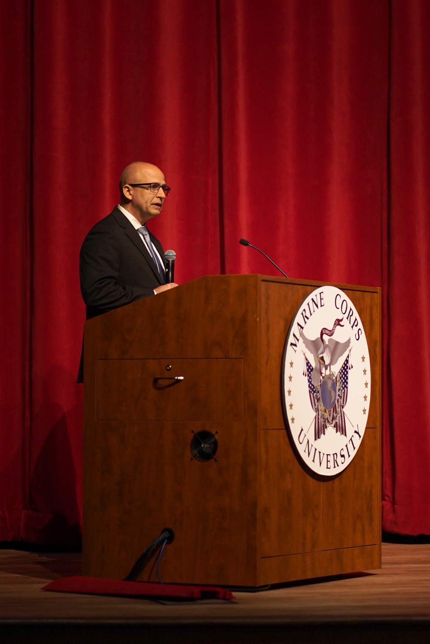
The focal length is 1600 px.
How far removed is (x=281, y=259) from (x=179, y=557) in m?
3.09

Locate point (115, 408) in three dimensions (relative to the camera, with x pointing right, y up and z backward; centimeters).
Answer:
(-29, -25, -471)

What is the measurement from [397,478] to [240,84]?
6.29 ft

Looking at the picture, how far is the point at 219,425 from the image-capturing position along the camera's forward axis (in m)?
4.43

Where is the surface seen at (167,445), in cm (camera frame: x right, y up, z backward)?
(-13, -35, -454)

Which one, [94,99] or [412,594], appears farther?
[94,99]

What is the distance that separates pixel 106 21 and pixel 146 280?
206 cm

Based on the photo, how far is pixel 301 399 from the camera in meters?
4.54

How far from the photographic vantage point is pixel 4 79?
23.1 ft

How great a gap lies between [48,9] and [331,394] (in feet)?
9.79

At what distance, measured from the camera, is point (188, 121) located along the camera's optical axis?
7.27 meters

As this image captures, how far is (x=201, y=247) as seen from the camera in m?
7.23

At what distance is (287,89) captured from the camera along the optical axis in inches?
292

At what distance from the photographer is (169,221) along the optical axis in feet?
23.5

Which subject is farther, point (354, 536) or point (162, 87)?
point (162, 87)

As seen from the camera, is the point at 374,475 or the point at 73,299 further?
the point at 73,299

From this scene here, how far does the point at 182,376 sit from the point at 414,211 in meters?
3.14

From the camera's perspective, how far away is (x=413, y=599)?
4.29 m

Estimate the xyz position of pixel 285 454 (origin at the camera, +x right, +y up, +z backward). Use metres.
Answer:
(0.20, -0.37, -4.47)

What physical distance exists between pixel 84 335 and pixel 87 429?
0.97ft

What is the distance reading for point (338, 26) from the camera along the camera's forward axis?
7.50m
